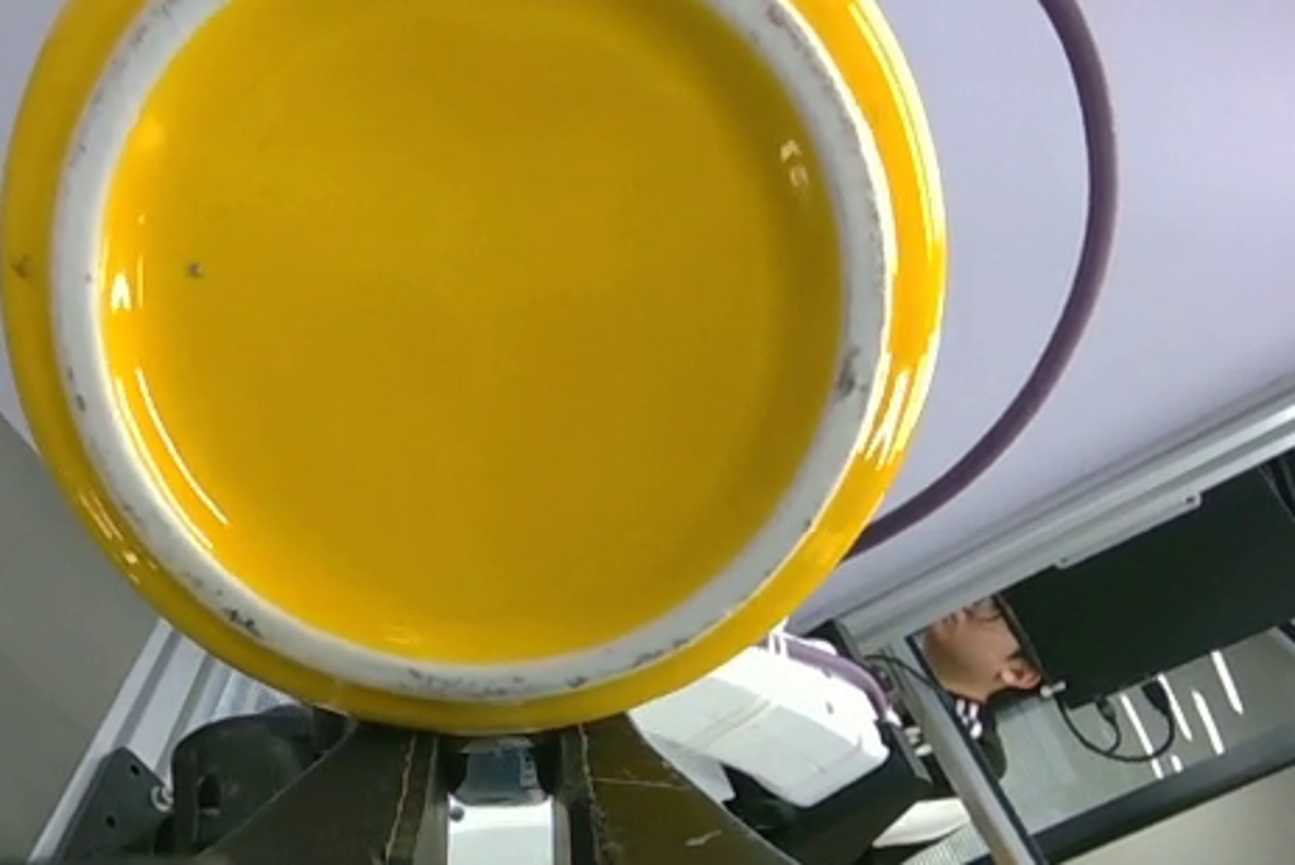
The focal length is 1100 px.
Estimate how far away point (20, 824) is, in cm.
50.4
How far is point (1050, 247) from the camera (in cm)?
67.6
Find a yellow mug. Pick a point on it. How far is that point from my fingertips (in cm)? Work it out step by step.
Where the fingertips would meet: pixel (502, 675), depth ≈ 14.9 cm
Yellow mug: pixel (476, 258), depth ≈ 9.0 cm
Forward = object depth - fingertip depth = 9.0 - 14.9 = -5.9 cm
Right of the fingertips ≈ -0.2 cm
Down from the fingertips ≈ -4.2 cm
Distance = √(forward² + right² + down²) = √((-5.9)² + (-0.2)² + (-4.2)²) = 7.2 cm
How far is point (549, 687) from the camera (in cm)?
10.0
